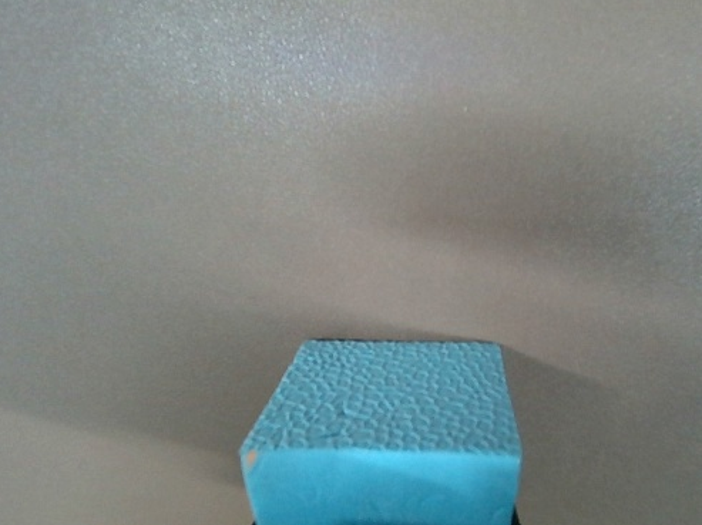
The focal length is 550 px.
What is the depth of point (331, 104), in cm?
14.7
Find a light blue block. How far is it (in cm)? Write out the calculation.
Location: (380, 454)
Opposite edges: (249, 500), (514, 500)
Size in pixels = 514 - 249 = 265 px
Real size ~ 5.6 cm
Distance = focal length * real size / size in pixels = 550 * 5.6 / 265 = 11.6 cm
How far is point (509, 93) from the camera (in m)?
0.14
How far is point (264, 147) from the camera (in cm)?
15.2
